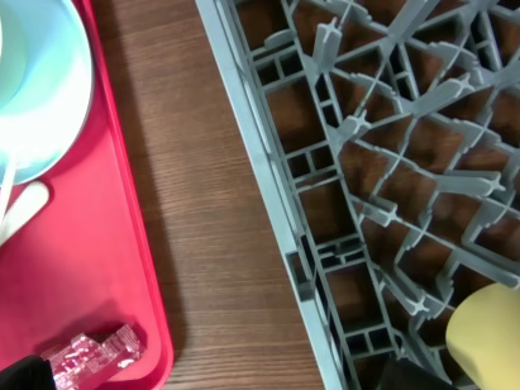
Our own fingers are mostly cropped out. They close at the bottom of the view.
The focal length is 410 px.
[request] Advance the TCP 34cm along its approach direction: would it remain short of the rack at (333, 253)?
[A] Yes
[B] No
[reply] [B] No
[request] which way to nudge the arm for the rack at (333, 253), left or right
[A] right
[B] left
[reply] [A] right
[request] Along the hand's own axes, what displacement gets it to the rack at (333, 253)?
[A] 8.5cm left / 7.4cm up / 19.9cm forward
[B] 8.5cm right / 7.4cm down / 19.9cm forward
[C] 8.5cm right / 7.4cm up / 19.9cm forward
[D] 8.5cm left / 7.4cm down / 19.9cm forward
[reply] [B] 8.5cm right / 7.4cm down / 19.9cm forward
